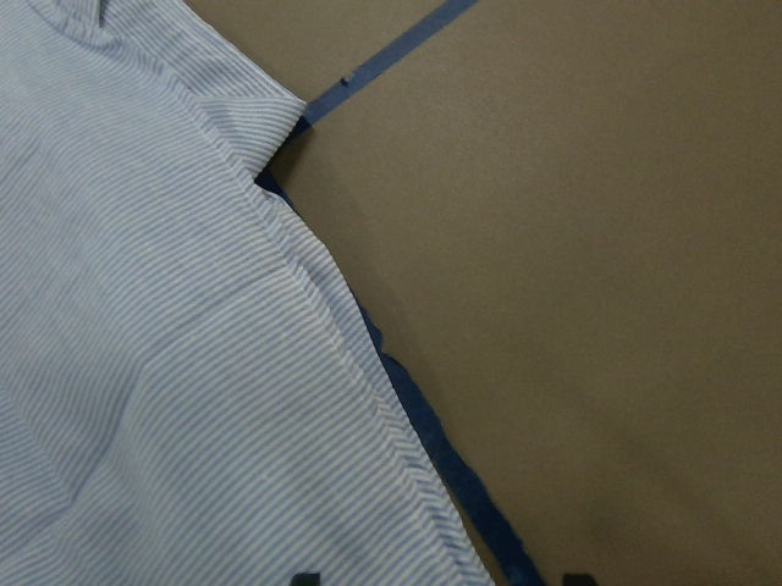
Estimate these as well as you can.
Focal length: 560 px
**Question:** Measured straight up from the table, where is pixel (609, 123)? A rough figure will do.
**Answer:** 0 mm.

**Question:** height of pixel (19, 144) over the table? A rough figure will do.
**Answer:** 37 mm.

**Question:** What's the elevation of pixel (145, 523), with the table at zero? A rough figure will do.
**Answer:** 29 mm.

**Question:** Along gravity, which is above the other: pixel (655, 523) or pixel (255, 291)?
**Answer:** Pixel (255, 291).

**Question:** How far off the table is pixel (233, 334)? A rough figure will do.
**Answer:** 35 mm.

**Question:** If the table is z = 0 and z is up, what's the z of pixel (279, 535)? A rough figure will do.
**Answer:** 32 mm.

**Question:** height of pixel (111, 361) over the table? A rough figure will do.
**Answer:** 36 mm.

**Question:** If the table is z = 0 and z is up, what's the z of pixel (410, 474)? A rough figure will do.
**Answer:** 18 mm.

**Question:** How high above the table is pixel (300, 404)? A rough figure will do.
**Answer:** 31 mm.

